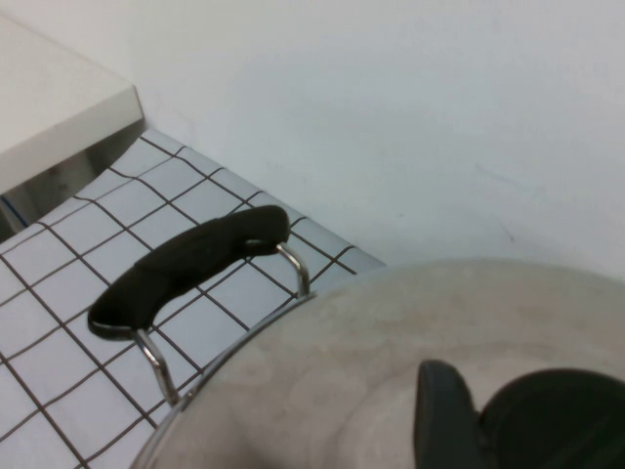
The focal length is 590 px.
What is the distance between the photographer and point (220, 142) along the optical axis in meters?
0.499

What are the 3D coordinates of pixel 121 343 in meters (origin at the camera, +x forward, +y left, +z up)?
(0.396, 0.126, -0.064)

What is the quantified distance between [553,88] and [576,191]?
52 mm

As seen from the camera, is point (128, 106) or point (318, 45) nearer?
point (318, 45)

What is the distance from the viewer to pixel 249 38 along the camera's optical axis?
0.392 meters

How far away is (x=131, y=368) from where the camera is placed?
1.249 ft

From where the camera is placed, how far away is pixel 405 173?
36.1 cm

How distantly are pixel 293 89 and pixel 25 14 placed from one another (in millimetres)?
399

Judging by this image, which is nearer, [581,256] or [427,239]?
[581,256]

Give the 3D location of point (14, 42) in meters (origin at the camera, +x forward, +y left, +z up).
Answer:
(0.630, 0.313, 0.216)

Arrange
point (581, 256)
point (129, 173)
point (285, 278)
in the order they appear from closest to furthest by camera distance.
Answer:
point (581, 256) < point (285, 278) < point (129, 173)

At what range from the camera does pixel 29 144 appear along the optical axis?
0.508 meters

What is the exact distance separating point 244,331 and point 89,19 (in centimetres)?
33.2

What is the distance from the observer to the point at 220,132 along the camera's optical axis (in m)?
0.490

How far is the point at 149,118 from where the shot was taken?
56.7 centimetres

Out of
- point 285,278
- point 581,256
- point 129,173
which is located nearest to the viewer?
point 581,256

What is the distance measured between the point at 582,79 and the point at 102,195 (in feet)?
1.275

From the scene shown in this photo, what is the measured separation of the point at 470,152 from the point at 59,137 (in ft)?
1.227

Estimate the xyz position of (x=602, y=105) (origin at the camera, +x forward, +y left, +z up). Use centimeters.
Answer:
(25.1, -12.2, 6.0)

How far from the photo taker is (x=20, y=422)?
360 millimetres

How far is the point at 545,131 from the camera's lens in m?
0.277

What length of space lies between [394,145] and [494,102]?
3.02 inches

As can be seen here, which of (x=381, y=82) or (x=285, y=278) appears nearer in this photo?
(x=381, y=82)
